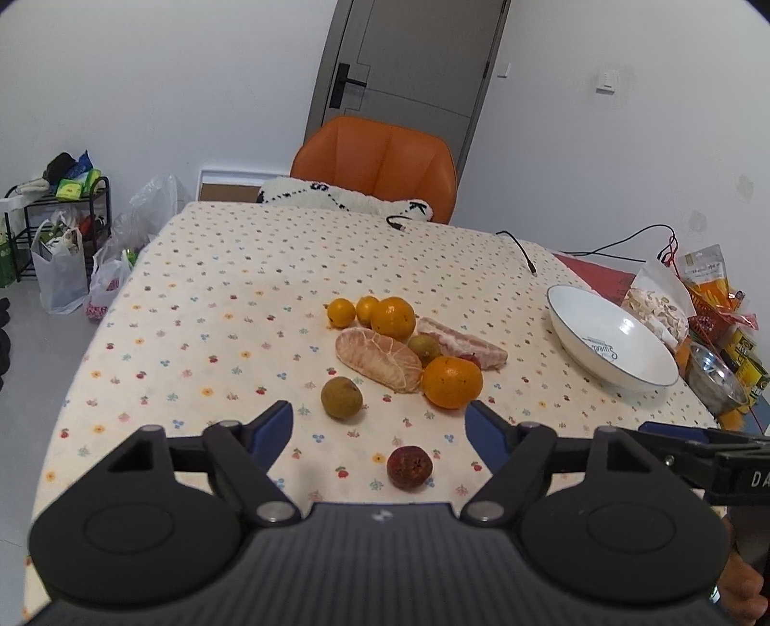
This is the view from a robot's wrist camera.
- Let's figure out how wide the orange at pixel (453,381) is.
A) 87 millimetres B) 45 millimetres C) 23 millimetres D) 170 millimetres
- B
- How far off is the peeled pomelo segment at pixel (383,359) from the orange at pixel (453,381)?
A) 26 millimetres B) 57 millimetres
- B
